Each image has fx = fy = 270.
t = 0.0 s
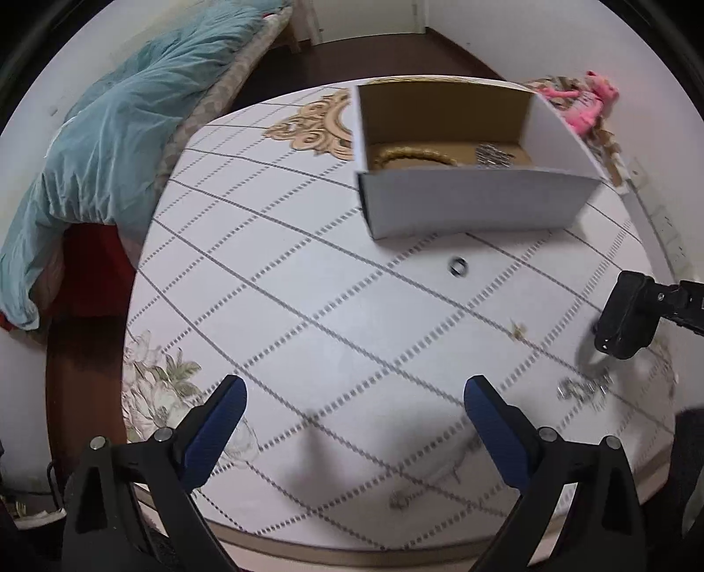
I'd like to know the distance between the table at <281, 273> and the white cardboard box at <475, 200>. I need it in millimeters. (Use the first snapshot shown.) 147 mm
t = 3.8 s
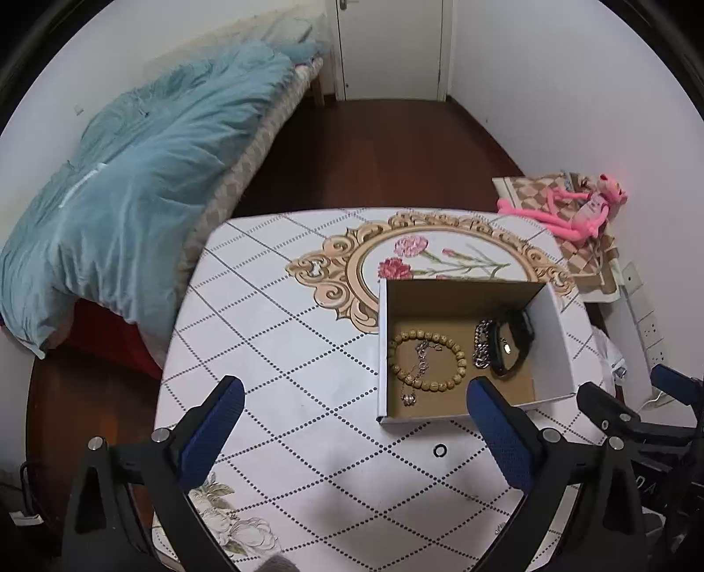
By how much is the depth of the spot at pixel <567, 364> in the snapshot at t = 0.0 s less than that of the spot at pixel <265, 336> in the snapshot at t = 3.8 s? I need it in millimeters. 146 mm
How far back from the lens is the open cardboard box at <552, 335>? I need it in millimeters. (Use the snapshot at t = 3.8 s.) 211 mm
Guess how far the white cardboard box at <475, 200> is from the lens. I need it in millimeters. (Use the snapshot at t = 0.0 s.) 153 mm
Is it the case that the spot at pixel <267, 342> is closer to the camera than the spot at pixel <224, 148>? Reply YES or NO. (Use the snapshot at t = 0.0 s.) YES
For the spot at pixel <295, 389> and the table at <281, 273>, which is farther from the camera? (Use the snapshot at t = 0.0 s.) The table at <281, 273>
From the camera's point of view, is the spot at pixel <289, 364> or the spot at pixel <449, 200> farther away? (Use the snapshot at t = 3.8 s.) The spot at pixel <449, 200>
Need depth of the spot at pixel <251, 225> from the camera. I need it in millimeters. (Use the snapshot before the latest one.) 221 mm
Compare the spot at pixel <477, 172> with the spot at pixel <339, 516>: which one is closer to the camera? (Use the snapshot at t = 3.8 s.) The spot at pixel <339, 516>
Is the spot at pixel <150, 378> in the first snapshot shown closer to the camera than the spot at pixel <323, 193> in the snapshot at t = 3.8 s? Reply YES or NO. YES
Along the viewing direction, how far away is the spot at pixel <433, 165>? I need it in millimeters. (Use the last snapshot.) 1189 mm
